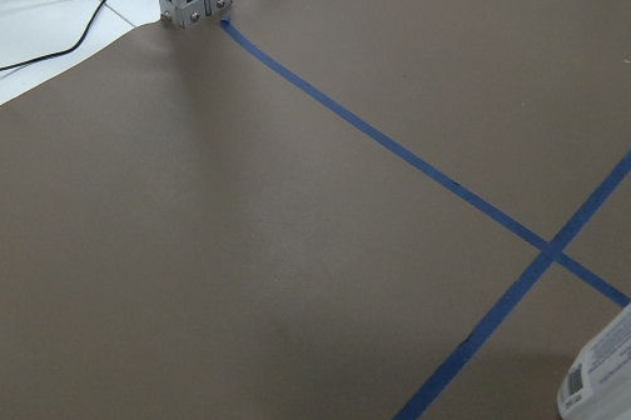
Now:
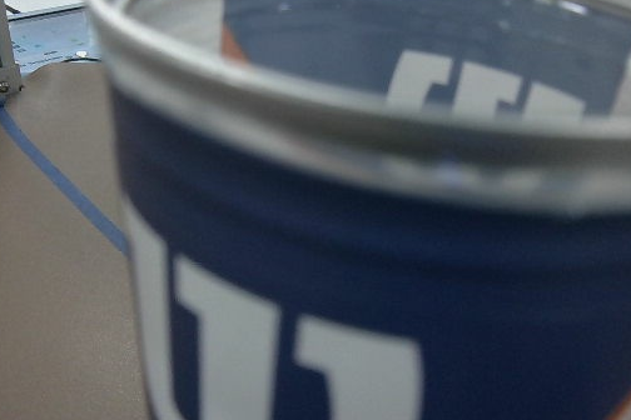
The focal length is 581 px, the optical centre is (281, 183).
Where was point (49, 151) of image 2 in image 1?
[290, 65]
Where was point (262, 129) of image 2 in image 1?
out of view
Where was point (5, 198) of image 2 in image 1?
[284, 114]
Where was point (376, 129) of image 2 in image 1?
moved
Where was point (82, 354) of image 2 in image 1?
[411, 234]
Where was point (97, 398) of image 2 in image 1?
[436, 263]
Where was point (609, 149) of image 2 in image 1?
out of view
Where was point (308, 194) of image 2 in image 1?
out of view
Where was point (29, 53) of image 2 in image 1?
out of view
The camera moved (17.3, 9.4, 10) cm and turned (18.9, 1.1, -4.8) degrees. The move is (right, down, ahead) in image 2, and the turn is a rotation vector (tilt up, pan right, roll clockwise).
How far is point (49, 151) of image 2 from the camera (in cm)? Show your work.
In image 1: (290, 65)
Lens distortion: small
With the camera's turn undone = (290, 65) rotated by (-18.9, -1.1, 4.8) degrees = (280, 259)
Shift in x = 280 - 49 = 231 px
Pixels from centre = 280 - 281 = -1 px
Depth = (focal length * move right - pixels from centre * move ahead) / shift = (581 * 17.3 - (-1) * 10) / 231 = (10051.3 - (-10)) / 231 = 10061.3 / 231 = 43.6 cm
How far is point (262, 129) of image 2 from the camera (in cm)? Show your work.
In image 1: out of view, so can't triangulate
Estimated depth ~ 10.8 cm
